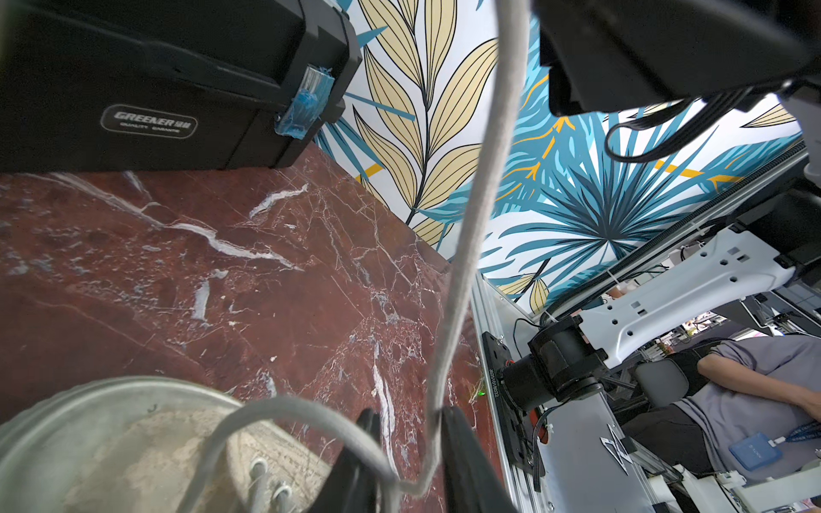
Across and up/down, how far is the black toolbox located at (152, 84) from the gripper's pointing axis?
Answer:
16.7 cm to the left, then 9.7 cm up
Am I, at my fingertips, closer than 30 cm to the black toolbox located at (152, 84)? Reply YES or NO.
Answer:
YES
